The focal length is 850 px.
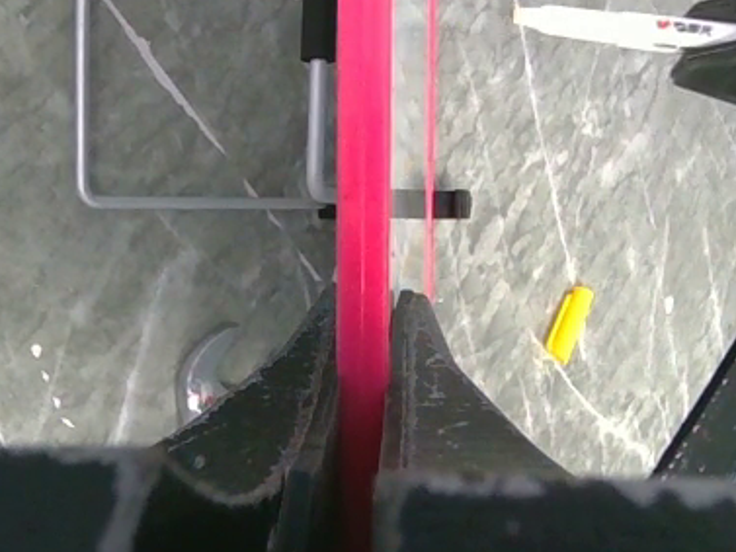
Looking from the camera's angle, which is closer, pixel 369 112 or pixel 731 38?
pixel 369 112

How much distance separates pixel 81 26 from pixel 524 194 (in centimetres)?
23.3

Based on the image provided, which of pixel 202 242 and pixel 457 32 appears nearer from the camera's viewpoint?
pixel 202 242

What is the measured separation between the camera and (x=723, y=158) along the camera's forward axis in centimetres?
53.5

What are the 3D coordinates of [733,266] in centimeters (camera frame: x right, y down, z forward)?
(24.5, -0.7, 55.3)

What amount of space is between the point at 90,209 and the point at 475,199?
0.614ft

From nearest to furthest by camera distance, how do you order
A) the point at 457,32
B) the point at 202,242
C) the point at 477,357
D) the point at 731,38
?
1. the point at 731,38
2. the point at 202,242
3. the point at 457,32
4. the point at 477,357

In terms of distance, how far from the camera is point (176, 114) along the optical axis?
12.77 inches

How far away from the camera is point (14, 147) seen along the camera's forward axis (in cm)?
29.4

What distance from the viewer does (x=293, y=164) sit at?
35.6 centimetres

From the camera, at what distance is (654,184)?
1.629ft

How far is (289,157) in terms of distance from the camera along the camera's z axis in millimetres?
354

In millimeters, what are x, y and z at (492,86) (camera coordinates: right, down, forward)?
(63, -95, 415)

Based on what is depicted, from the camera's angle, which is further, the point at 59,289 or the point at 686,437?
the point at 686,437

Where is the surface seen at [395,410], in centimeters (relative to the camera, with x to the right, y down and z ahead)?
(0.3, 1.5, 9.3)

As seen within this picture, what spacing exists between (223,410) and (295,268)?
27.0 centimetres

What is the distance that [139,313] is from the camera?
1.071 feet

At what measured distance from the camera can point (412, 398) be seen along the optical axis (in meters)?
0.094

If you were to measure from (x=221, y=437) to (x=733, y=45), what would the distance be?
0.187 metres

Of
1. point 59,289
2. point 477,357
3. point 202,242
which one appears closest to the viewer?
point 59,289

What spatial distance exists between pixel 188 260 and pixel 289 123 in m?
0.071

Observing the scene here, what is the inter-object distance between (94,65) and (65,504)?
297mm

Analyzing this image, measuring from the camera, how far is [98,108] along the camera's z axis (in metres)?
0.308
